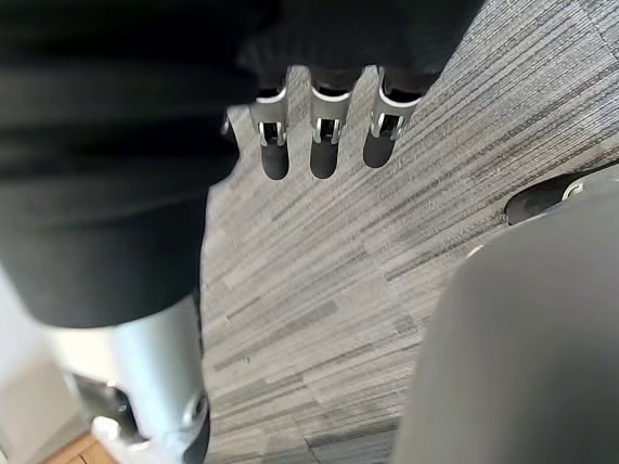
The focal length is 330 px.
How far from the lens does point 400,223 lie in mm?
588

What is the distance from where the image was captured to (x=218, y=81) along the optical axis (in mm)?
53

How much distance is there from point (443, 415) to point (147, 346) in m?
0.11

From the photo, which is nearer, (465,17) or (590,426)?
(465,17)

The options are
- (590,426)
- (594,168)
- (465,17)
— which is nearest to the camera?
(465,17)

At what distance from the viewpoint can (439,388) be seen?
0.13 metres

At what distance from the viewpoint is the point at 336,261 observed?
67.5 cm

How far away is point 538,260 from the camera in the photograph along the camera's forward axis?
152 mm

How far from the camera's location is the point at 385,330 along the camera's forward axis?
0.65 meters

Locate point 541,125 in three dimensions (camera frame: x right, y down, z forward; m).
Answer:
(0.320, -0.147, 0.469)

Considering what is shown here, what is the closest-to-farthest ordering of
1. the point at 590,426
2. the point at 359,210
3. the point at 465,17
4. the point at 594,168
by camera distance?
1. the point at 465,17
2. the point at 590,426
3. the point at 594,168
4. the point at 359,210

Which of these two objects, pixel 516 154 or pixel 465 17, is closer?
pixel 465 17

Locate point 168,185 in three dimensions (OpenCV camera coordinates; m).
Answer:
(-0.023, -0.008, 0.054)

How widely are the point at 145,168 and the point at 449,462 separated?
13.0 cm

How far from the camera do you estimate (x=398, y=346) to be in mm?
641

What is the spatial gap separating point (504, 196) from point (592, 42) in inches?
8.25

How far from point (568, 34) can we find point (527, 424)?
20.64 inches

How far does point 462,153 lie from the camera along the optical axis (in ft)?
1.70

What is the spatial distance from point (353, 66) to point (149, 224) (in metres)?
0.05

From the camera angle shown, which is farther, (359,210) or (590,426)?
(359,210)

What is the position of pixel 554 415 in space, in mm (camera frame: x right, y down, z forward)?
(80, 60, 104)

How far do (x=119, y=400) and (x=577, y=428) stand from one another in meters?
0.13

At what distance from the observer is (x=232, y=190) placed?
2.508 ft
